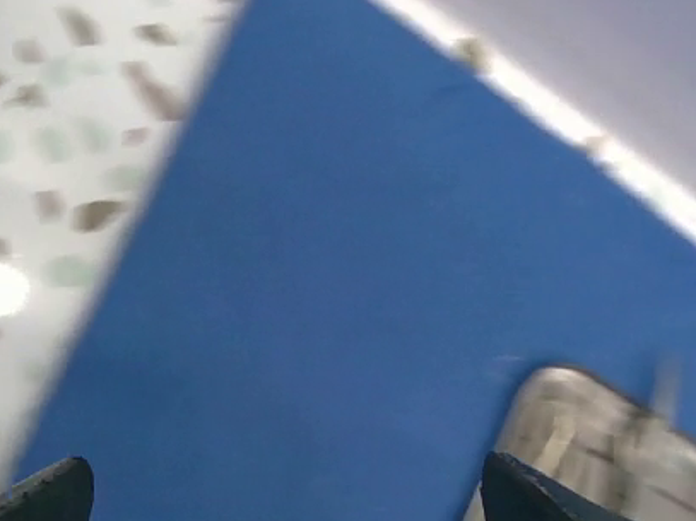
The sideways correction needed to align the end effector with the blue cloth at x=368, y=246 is 32 millimeters to the right.
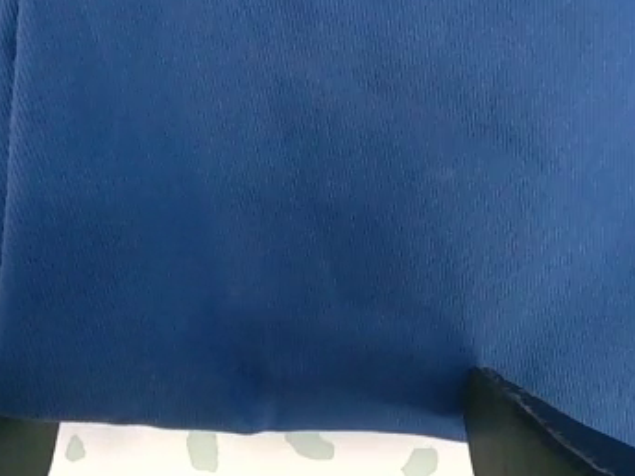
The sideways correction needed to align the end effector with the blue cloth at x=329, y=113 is 14 millimeters to the right.
